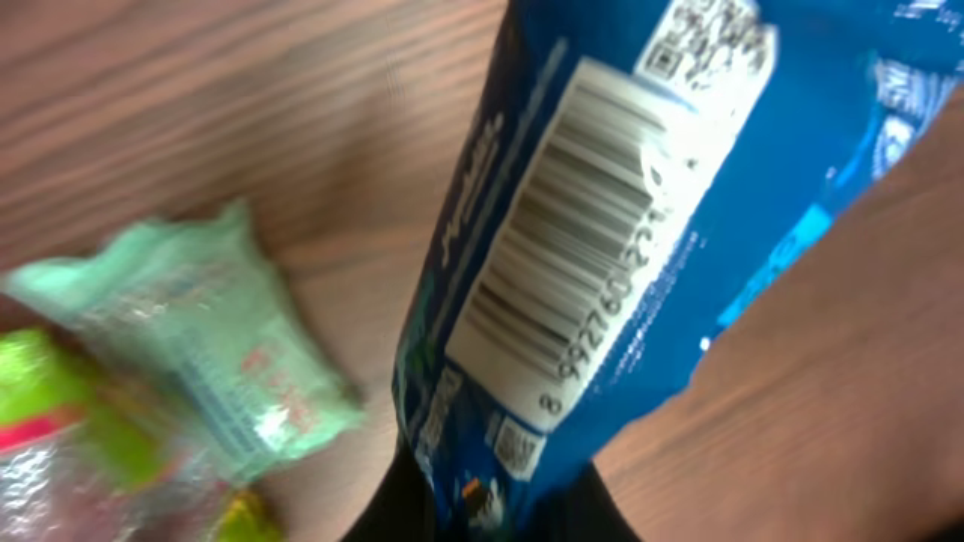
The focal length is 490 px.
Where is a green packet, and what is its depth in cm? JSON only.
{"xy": [175, 307], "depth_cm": 17.7}
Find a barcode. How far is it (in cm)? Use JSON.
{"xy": [520, 444], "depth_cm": 6.0}
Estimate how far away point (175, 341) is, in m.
0.179
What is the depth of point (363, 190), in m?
0.218
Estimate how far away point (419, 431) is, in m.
0.068
